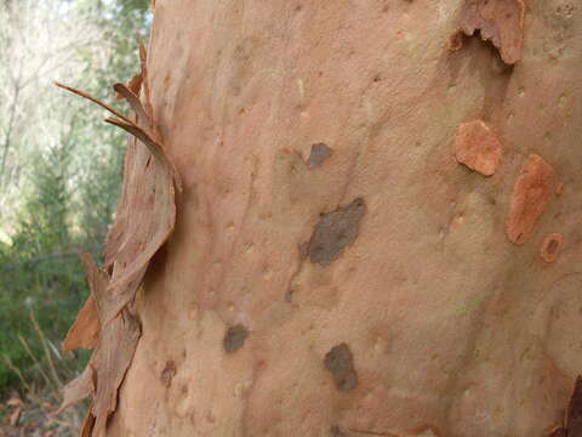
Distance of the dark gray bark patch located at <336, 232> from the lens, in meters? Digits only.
0.635

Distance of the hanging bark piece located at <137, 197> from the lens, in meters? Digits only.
0.743

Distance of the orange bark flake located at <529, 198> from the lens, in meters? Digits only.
0.628

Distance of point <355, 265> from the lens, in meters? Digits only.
0.634

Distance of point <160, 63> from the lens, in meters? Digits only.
0.736

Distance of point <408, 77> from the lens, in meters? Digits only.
0.620

